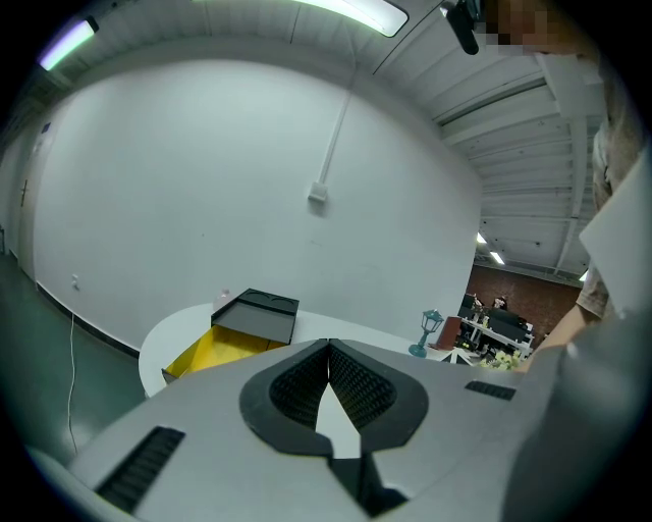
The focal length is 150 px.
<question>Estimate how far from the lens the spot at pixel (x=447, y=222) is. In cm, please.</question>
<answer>116.1</answer>
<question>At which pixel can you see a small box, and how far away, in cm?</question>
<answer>(x=318, y=192), 76.9 centimetres</answer>
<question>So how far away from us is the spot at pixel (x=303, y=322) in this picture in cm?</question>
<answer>57.9</answer>
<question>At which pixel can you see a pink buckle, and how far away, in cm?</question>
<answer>No pink buckle in view.</answer>
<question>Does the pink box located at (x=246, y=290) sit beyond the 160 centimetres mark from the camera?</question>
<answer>Not visible.</answer>
